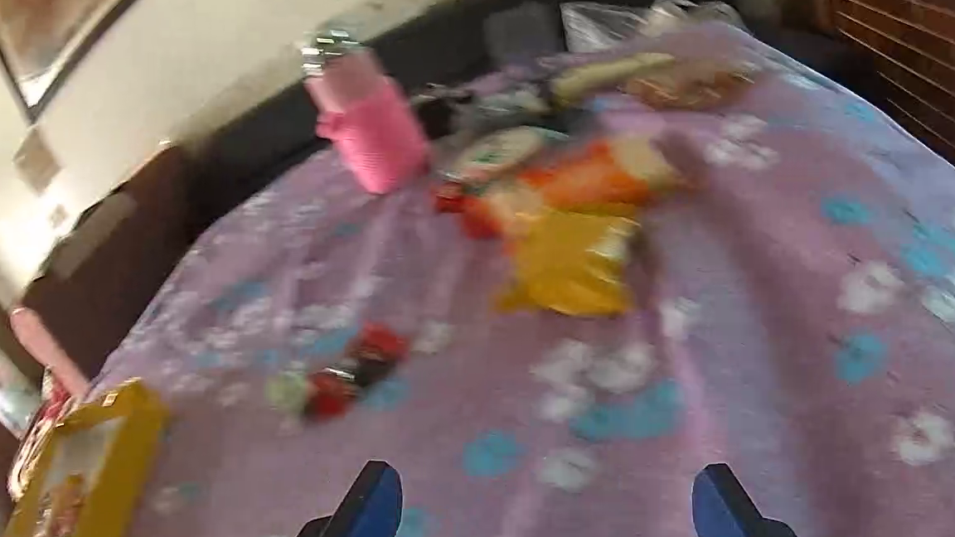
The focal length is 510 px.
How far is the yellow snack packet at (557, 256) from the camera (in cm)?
26.2
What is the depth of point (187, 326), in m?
0.429
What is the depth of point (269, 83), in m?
1.511
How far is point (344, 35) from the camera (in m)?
0.404
